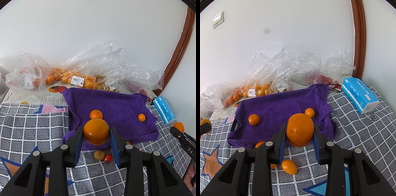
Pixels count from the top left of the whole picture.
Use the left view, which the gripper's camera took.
1. What's farther from the viewpoint: the orange at <96, 131> or the purple towel at <113, 106>?
the purple towel
2. closer to camera: point <109, 84> or point <102, 134>?
point <102, 134>
3. Can you tell me which is farther away, point <18, 83> or point <81, 167>?
point <18, 83>
4. Is point <28, 106> more in the foreground than point <134, 154>?
no
5. Camera distance of point <118, 68> (cm)?
40.7 centimetres
6. how far away is point <18, 83> from the purple towel at <113, 106>
Measure in cm.
39.4 centimetres
